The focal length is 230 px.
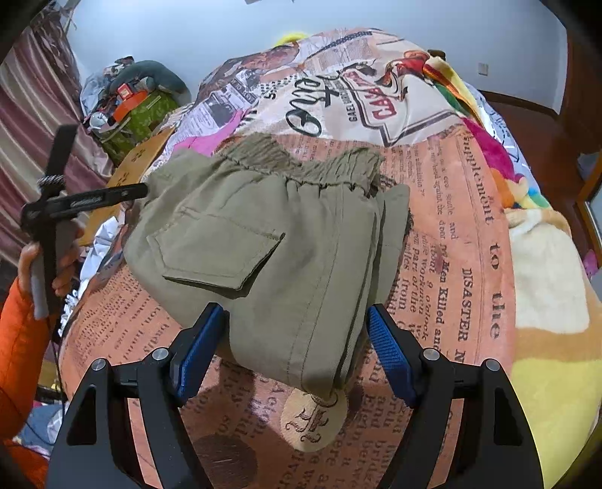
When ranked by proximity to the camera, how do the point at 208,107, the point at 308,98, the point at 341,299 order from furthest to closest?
the point at 208,107
the point at 308,98
the point at 341,299

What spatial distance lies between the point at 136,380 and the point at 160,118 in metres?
1.815

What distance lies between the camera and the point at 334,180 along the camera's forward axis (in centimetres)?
18.3

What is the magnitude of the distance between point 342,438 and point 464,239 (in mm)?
191

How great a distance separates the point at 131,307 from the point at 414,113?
40.3cm

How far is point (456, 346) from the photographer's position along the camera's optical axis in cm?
12.8

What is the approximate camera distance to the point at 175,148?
54.4cm

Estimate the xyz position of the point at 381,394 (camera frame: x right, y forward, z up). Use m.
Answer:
(0.048, 0.104, -0.080)

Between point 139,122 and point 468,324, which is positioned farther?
point 139,122

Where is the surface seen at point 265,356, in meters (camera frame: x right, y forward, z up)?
(-0.015, 0.112, -0.055)

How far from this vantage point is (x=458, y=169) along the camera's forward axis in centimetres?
20.9

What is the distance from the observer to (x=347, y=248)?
0.474 feet

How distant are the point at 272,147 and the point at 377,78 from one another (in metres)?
0.344

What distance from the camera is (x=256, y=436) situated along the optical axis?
8.6cm

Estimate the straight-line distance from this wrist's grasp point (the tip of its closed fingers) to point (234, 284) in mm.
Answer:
40

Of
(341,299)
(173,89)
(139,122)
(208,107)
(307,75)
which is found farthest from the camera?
(173,89)

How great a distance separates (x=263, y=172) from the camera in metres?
0.208

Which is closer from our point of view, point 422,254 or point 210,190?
point 422,254

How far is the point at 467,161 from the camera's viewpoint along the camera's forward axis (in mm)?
204

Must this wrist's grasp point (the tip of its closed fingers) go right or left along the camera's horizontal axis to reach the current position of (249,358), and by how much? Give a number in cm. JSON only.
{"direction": "left", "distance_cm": 2.5}

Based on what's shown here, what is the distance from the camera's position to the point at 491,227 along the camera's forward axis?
0.154 metres

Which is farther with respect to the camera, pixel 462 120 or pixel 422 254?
pixel 462 120

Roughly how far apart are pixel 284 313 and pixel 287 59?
738 millimetres

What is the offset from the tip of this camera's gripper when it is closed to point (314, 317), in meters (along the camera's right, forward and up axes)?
(0.010, -0.008, 0.000)

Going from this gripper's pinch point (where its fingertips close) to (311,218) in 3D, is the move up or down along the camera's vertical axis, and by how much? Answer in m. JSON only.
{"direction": "up", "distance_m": 0.058}

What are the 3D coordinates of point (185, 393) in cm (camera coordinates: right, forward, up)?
(-3.8, 6.3, -5.0)

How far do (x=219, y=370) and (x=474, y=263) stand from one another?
0.690 feet
